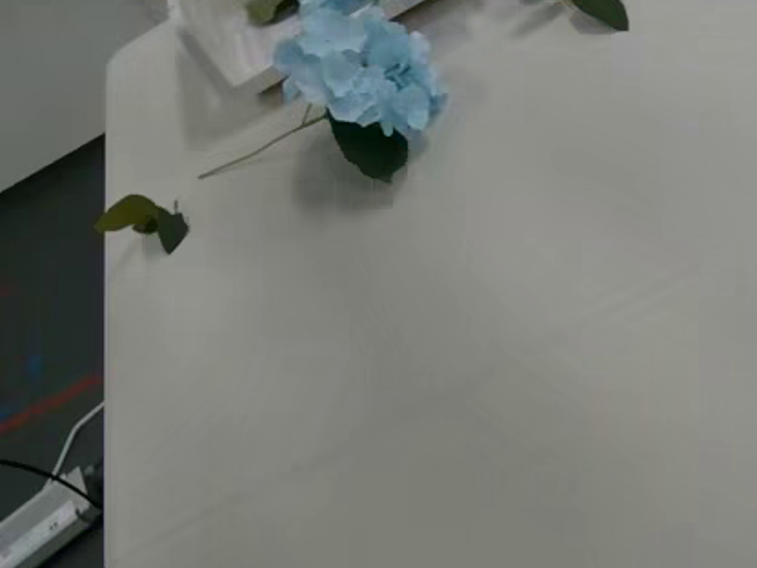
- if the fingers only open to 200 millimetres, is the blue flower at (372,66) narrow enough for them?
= yes
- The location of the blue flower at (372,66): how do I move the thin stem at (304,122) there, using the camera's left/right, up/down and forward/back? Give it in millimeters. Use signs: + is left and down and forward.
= [-83, -13, -121]
